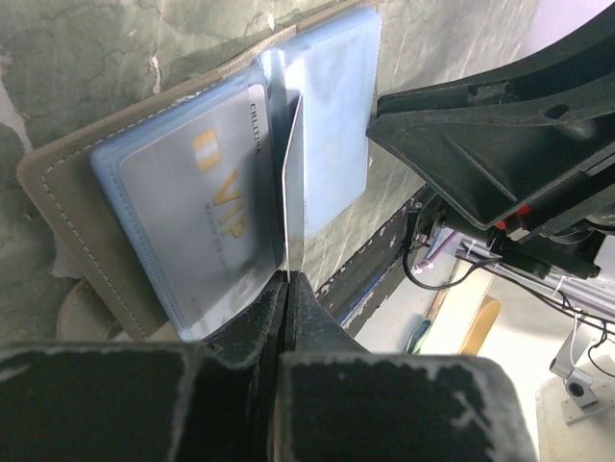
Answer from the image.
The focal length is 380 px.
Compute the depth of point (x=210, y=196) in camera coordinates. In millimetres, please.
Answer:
119 mm.
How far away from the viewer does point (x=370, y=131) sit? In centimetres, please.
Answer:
19.0 cm.
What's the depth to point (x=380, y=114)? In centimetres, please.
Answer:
20.2 cm.
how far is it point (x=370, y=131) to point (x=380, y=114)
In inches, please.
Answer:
0.8 in.
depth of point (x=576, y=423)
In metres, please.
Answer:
0.674 m.
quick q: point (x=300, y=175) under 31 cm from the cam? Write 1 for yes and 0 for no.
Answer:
1
